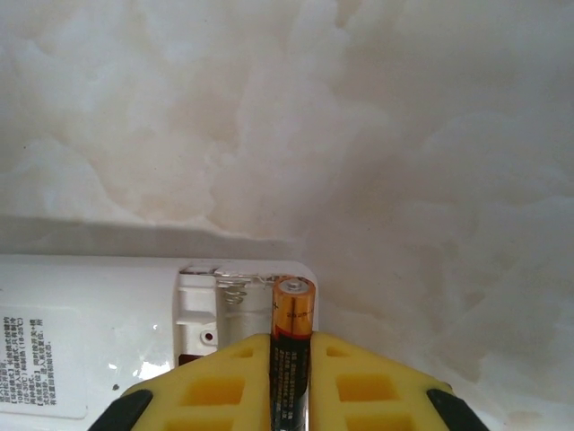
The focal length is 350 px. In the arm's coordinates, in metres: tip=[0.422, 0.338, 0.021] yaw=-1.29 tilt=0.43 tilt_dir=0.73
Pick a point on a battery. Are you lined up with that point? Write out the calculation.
Battery: at (293, 310)
Spot straight below the gripper: (289, 352)
Offset right in the picture: about 0.002 m
Offset up in the picture: about 0.014 m
Picture right, in the arm's axes = (cos(yaw), sin(yaw)) = (cos(-1.29), sin(-1.29)) = (0.277, -0.961)
Picture up, in the arm's axes = (-sin(yaw), cos(yaw)) = (0.961, 0.277)
Move = offset right * picture right + offset up * picture up = 0.002 * (0.277, -0.961) + 0.014 * (0.961, 0.277) = (0.014, 0.002) m
New position = tip + move = (0.422, 0.338) + (0.014, 0.002) = (0.436, 0.340) m
Distance to move = sqrt(0.014^2 + 0.002^2) = 0.014 m
Lined up (within 0.02 m)? 0.014 < 0.02, so yes
